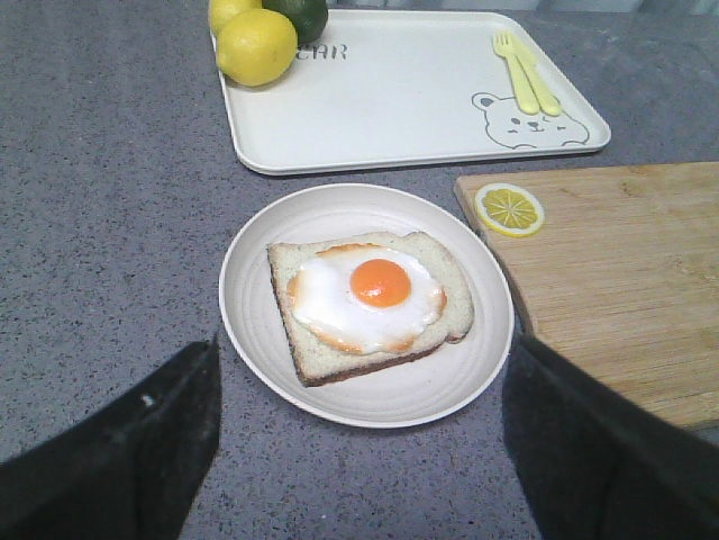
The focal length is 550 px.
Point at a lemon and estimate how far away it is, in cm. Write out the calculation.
Position in the image: (510, 210)
Edge pixels: (474, 198), (543, 220)
Size in the image = sqrt((543 - 474)^2 + (220 - 198)^2) = 72 px
Physical size ≈ 6.1 cm
Distance = focal length * physical size / size in the image = 550 * 6.1 / 72 = 46.6 cm
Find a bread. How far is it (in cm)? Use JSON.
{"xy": [320, 365], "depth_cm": 33.7}
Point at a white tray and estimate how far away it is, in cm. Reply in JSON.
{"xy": [398, 87], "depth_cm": 59.1}
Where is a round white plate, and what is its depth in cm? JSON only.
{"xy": [416, 393], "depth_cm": 35.0}
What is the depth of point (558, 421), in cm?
8.8
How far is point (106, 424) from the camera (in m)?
0.08
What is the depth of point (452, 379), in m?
0.36
